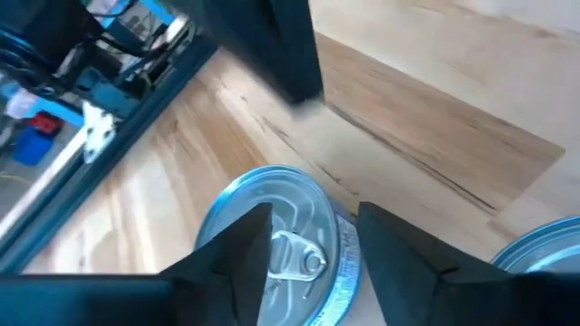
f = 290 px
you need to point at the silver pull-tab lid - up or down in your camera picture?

Down

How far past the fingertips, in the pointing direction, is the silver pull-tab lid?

0.5 cm

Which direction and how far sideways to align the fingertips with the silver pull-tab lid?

0.5 cm left

